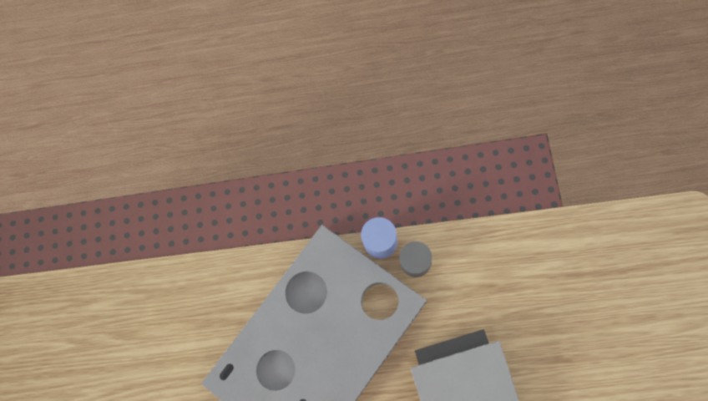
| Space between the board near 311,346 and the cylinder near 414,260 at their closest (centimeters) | 0.9 |
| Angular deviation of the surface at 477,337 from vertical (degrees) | 90 |
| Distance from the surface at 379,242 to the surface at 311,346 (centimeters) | 10.4 |
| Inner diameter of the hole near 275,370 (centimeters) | 3.3 |
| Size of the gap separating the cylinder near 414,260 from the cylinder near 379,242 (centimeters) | 0.7 |
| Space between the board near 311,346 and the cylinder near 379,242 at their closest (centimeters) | 0.5 |
